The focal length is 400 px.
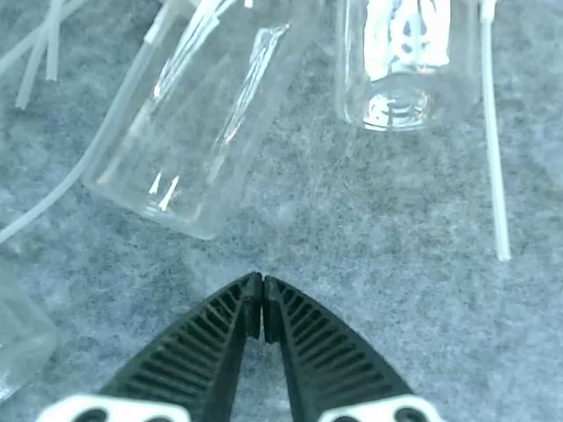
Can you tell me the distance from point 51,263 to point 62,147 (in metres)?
0.042

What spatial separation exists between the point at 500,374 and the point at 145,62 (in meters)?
0.162

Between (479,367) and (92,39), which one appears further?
(92,39)

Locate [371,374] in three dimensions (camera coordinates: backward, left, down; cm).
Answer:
(-8.5, -1.7, 3.5)

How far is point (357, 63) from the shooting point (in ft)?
0.466

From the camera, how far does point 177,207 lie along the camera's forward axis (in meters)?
0.139

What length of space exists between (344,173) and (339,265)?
0.105 ft

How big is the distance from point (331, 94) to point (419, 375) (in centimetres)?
10.0

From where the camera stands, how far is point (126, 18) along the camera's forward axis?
5.91 inches

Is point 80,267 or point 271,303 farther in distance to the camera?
point 80,267

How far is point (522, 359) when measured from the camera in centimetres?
12.7

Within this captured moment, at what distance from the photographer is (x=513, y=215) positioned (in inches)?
5.26

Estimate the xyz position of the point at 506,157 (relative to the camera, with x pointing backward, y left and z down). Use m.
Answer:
(-0.137, -0.074, -0.018)

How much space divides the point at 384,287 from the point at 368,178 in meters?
0.038

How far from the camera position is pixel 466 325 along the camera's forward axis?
12.9cm

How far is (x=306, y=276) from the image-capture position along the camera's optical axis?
0.438 feet

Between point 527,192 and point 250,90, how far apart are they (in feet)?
0.335

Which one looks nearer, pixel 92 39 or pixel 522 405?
pixel 522 405

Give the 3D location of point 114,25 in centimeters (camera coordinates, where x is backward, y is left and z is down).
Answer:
(-15.0, 6.7, -7.0)

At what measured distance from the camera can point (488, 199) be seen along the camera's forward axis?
5.31 inches

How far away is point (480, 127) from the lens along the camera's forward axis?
0.139 m
